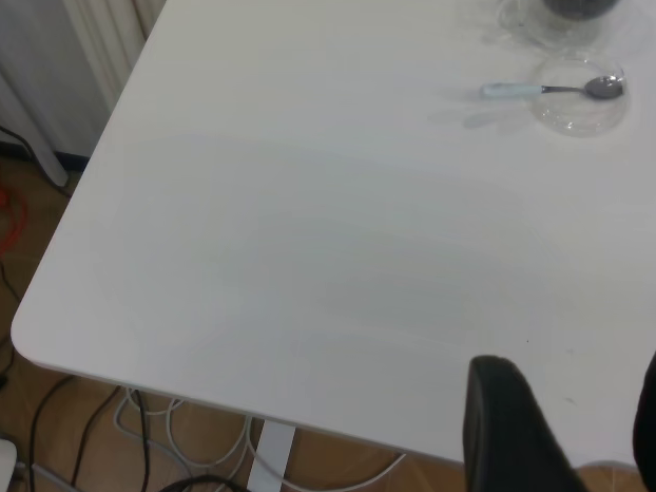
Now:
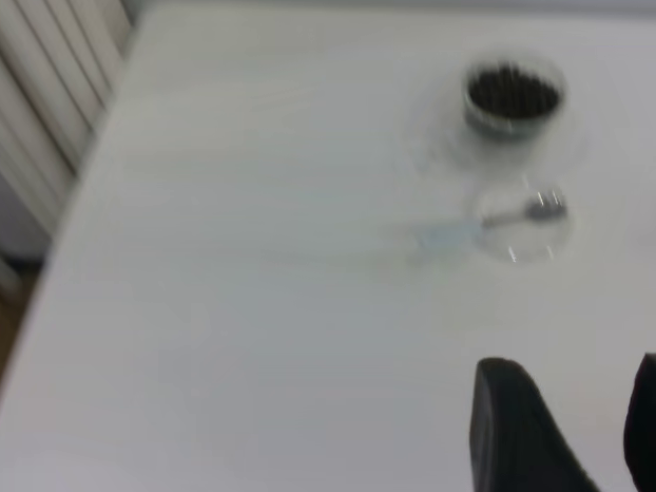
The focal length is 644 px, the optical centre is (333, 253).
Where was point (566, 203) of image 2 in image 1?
[627, 83]
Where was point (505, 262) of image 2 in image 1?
[560, 129]
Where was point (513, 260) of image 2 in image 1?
[567, 128]
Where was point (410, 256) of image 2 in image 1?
[467, 114]
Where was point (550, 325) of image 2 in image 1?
[596, 189]
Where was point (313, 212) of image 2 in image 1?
[377, 66]
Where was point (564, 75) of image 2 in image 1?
out of view
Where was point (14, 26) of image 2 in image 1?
out of view
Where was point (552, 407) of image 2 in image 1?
[588, 260]
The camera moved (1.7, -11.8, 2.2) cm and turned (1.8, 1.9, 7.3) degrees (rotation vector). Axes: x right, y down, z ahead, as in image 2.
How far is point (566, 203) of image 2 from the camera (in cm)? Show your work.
In image 1: (627, 83)
Lens distortion: small
With the camera's turn undone = (627, 83) rotated by (-1.8, -1.9, -7.3) degrees = (577, 73)
Shift in y = 73 - 203 = -130 px
Pixels from centre = 73 - 253 = -180 px
Depth = (focal length * move down - pixels from centre * move ahead) / shift = (644 * (-11.8) - (-180) * 2.2) / (-130) = (-7599.2 - (-396)) / (-130) = -7203.2 / (-130) = 55.4 cm
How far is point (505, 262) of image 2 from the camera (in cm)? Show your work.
In image 1: (560, 129)
Lens distortion: small
With the camera's turn undone = (560, 129) rotated by (-1.8, -1.9, -7.3) degrees = (519, 125)
Shift in y = 125 - 262 = -137 px
Pixels from centre = 125 - 253 = -128 px
Depth = (focal length * move down - pixels from centre * move ahead) / shift = (644 * (-11.8) - (-128) * 2.2) / (-137) = (-7599.2 - (-281.6)) / (-137) = -7317.6 / (-137) = 53.4 cm
